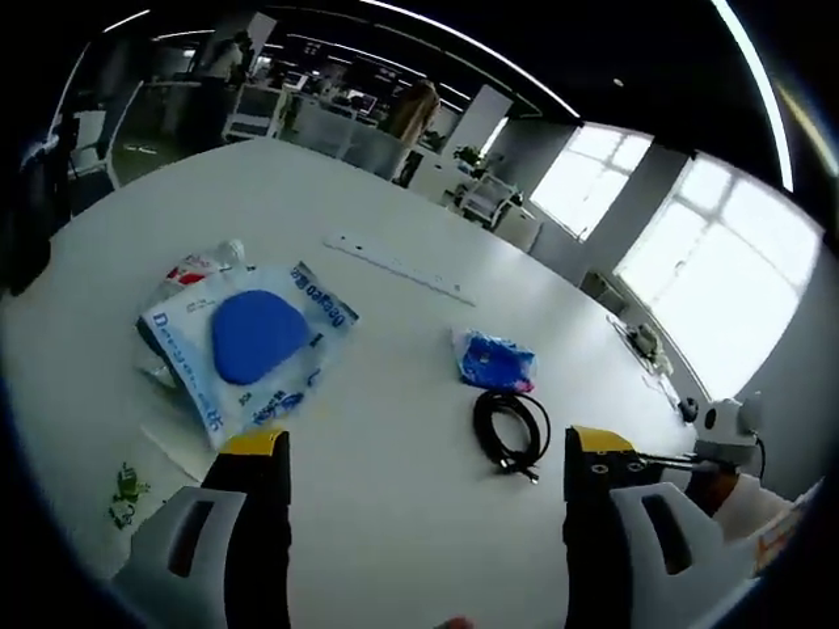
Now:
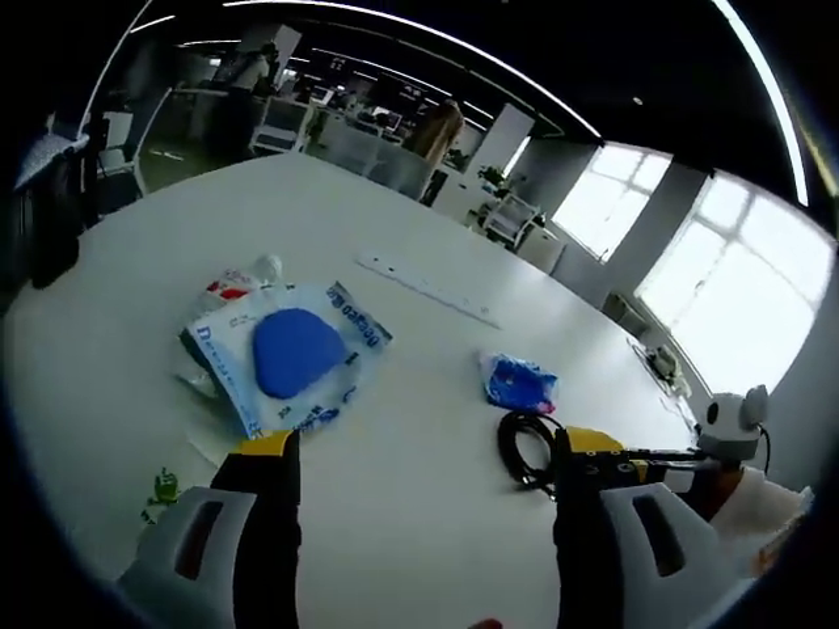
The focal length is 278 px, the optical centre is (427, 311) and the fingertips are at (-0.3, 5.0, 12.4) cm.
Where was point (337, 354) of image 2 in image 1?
[301, 336]
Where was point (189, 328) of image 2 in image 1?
[144, 315]
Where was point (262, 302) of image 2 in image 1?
[222, 285]
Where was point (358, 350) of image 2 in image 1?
[323, 331]
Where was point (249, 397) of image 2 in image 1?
[207, 384]
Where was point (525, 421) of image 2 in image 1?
[502, 400]
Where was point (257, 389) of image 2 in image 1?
[216, 376]
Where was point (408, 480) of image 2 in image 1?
[378, 466]
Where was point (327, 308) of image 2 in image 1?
[290, 289]
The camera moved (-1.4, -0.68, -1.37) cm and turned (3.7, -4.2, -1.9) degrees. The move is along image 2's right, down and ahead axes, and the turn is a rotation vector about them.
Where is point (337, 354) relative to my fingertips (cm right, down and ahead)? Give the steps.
Match in image 1: (301, 336)
Lens distortion: too large to triangulate
Estimated depth ≈ 26.7 cm
Right of the camera ≈ -9.0 cm
Down from the camera ≈ 4.3 cm
From the fingertips = (right, down, depth) − fingertips = (-9.0, 4.3, 26.7) − (-0.3, 5.0, 12.4) = (-8.7, -0.7, 14.3) cm
Between the fingers? no
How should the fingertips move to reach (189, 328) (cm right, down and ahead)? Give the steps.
Match in image 1: (144, 315)
Lens distortion: too large to triangulate
Estimated depth ≈ 13.0 cm
Right of the camera ≈ -15.4 cm
Down from the camera ≈ 1.1 cm
From the fingertips = (right, down, depth) − fingertips = (-15.4, 1.1, 13.0) − (-0.3, 5.0, 12.4) = (-15.1, -3.9, 0.6) cm
Between the fingers? no
